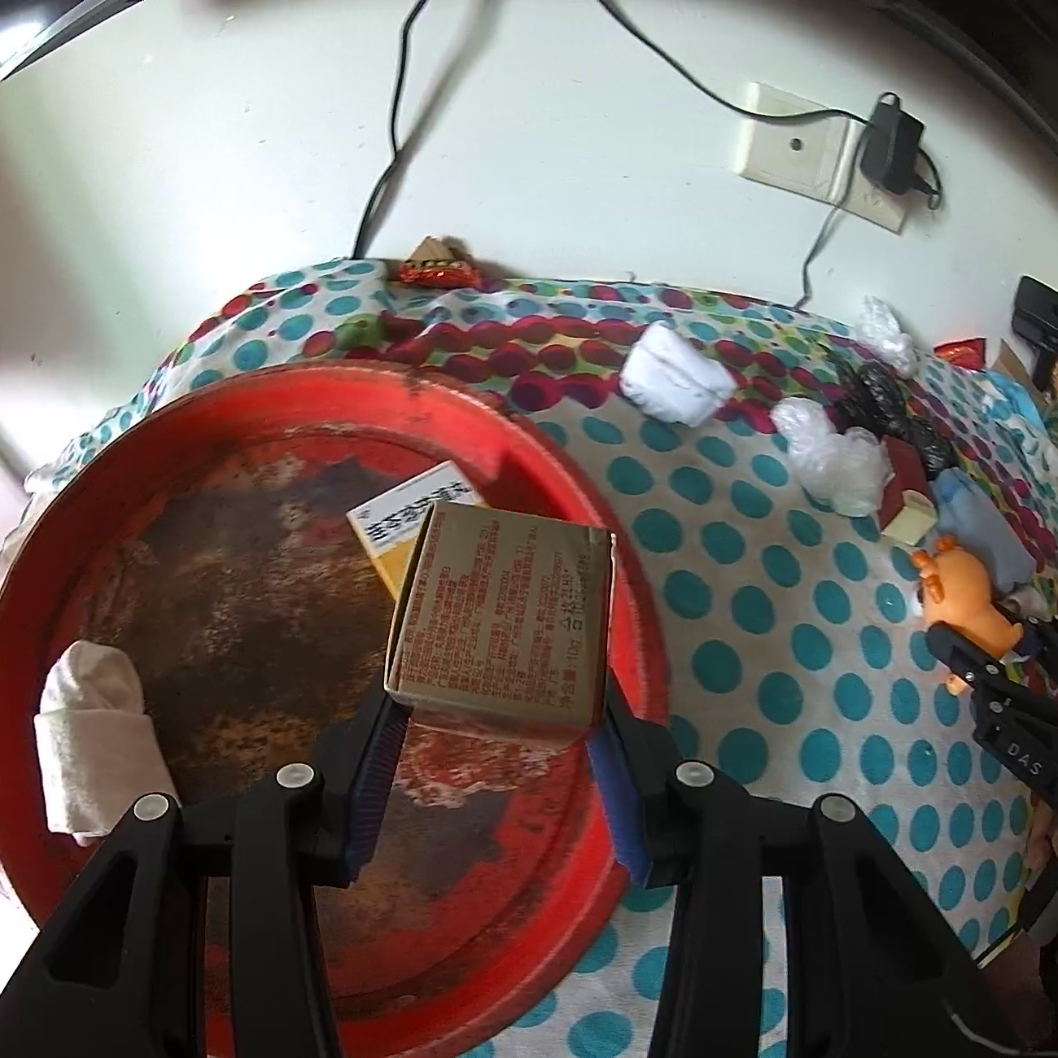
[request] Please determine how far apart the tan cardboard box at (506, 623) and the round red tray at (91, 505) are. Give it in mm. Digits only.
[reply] 269
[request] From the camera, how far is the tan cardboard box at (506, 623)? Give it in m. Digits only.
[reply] 0.099
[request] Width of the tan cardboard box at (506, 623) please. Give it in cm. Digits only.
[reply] 4.3
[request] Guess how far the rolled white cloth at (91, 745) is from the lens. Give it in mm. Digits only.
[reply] 130
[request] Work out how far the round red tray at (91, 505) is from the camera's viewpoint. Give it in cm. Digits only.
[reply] 22.1
